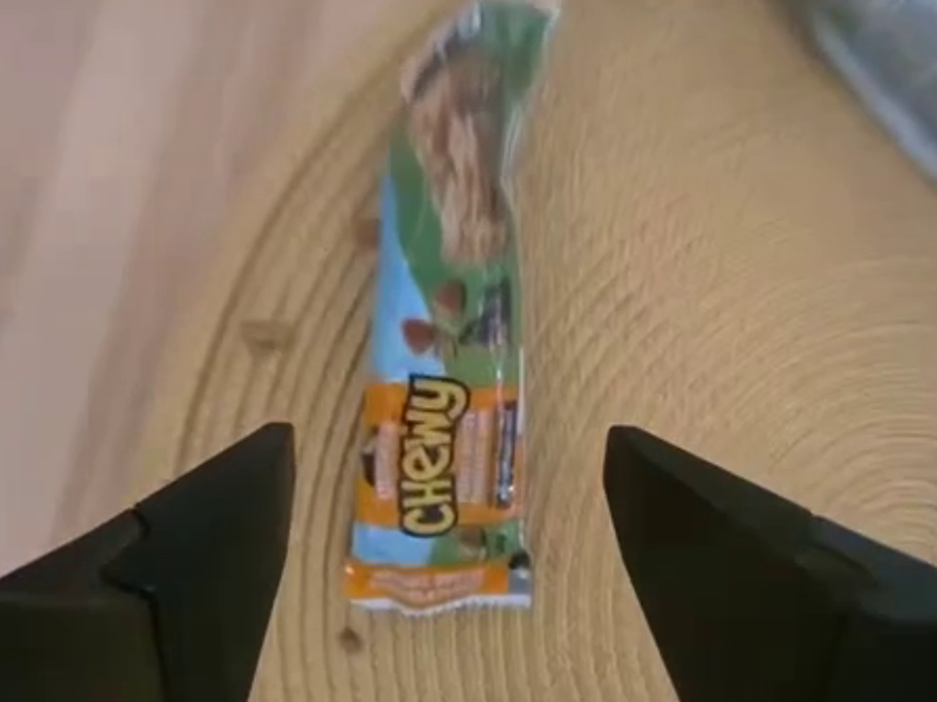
<question>Forward gap along the approach axis between gripper tips and the orange label at (x=438, y=463)? No need to be exact.</question>
<answer>25 millimeters</answer>
<question>am I lined up on the orange label at (x=438, y=463) to within 30 millimeters</question>
<answer>yes</answer>
